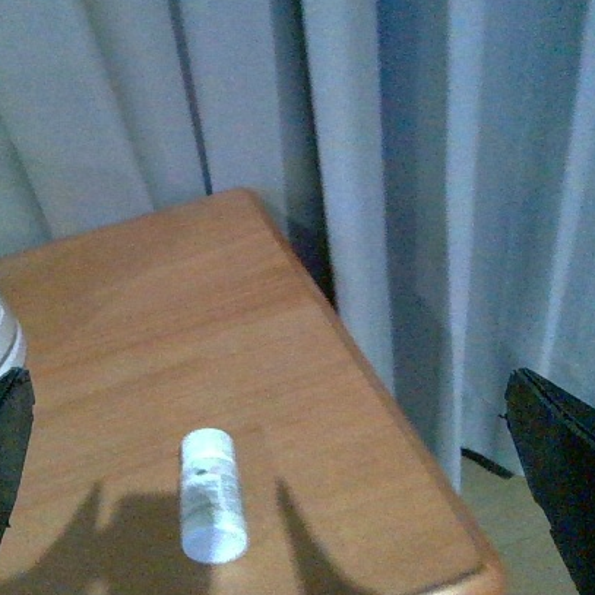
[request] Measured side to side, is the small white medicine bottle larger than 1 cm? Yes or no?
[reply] Yes.
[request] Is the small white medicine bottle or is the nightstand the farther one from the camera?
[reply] nightstand
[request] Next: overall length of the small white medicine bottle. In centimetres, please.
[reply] 6.4
